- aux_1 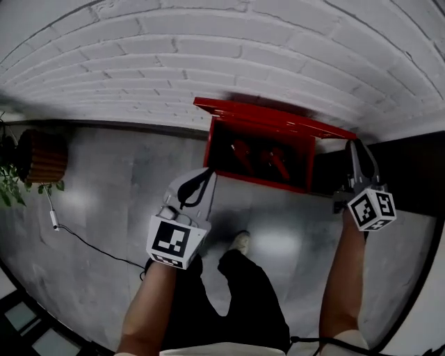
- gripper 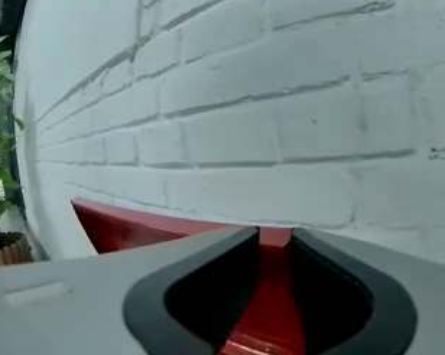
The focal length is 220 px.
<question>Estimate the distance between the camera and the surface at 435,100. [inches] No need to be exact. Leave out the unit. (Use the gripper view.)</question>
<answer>4</answer>
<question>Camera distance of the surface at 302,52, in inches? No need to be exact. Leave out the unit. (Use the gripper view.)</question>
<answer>6</answer>
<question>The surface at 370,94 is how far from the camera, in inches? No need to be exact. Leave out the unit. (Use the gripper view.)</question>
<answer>5</answer>
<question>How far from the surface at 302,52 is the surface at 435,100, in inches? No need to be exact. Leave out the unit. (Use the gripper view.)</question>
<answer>5</answer>
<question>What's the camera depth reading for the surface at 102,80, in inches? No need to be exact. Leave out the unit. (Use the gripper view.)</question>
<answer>16</answer>
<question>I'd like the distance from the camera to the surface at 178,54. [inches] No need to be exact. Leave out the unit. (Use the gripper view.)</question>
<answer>10</answer>
